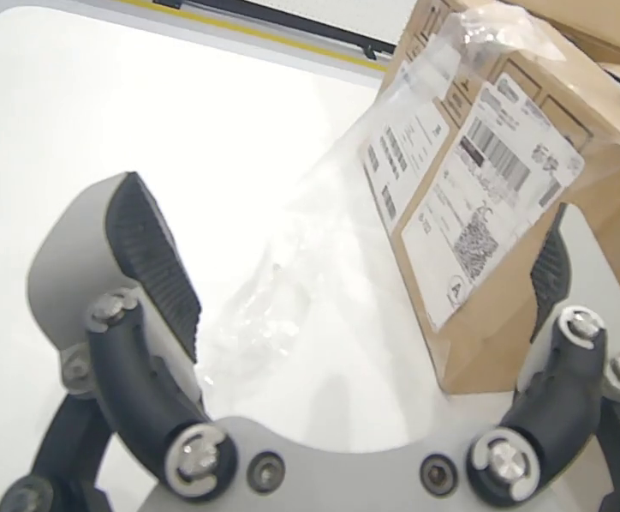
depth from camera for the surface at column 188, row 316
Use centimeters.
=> I'd estimate 11.0 cm.
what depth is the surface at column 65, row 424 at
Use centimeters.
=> Estimated at 8.4 cm.
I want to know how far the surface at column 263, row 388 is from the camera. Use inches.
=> Somewhere near 8.3 in.
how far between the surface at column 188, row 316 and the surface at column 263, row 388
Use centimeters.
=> Roughly 11.1 cm.
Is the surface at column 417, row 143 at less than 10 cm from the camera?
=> No.
